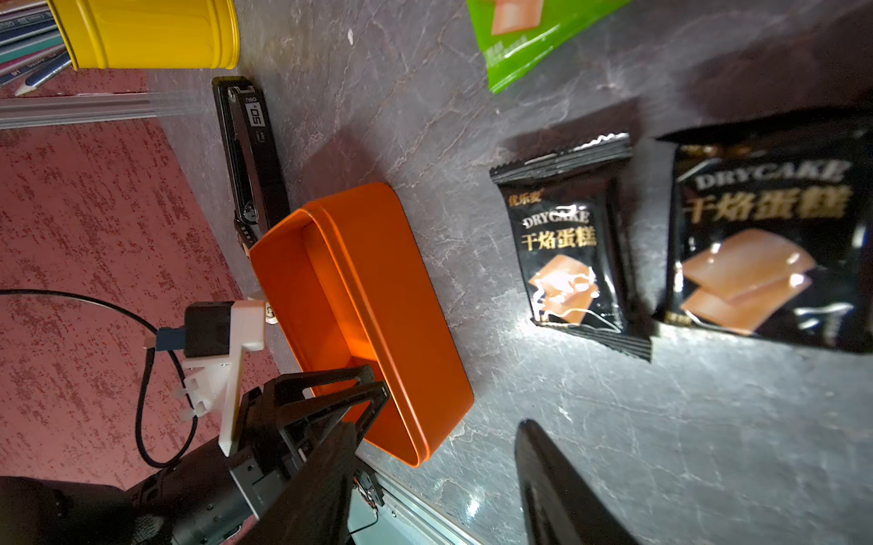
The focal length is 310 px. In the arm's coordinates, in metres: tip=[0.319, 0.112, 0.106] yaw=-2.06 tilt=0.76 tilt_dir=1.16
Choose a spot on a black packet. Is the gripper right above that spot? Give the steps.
Black packet: pixel (559, 188)
Where the gripper would land: (551, 314)
Gap right in the picture ≈ -0.008 m, ignoring height (the point only appears right of the landing spot because of the viewpoint)
Gap up in the picture ≈ 0.057 m
Picture right, in the arm's axes = (cos(yaw), sin(yaw)) = (cos(-2.06), sin(-2.06)) = (-0.470, -0.883)
Picture up, in the arm's axes = (-sin(yaw), cos(yaw)) = (0.883, -0.470)
Move = gap right × picture right + gap up × picture up = -0.008 × (-0.470, -0.883) + 0.057 × (0.883, -0.470) = (0.054, -0.020) m
Goal = tip + move = (0.319, 0.112) + (0.054, -0.020) = (0.373, 0.092) m
Length of the move = √(0.054² + (-0.020)²) = 0.058 m
Lined up (within 0.02 m)? 0.058 ≥ 0.02, so no
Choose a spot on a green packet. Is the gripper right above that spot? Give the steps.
Green packet: pixel (523, 29)
Where the gripper would land: (551, 314)
Gap right in the picture ≈ -0.030 m
Gap up in the picture ≈ 0.106 m
Picture right, in the arm's axes = (cos(yaw), sin(yaw)) = (cos(-2.06), sin(-2.06)) = (-0.470, -0.883)
Picture up, in the arm's axes = (-sin(yaw), cos(yaw)) = (0.883, -0.470)
Move = gap right × picture right + gap up × picture up = -0.030 × (-0.470, -0.883) + 0.106 × (0.883, -0.470) = (0.108, -0.023) m
Goal = tip + move = (0.319, 0.112) + (0.108, -0.023) = (0.427, 0.089) m
Length of the move = √(0.108² + (-0.023)²) = 0.110 m
Lined up (within 0.02 m)? 0.110 ≥ 0.02, so no
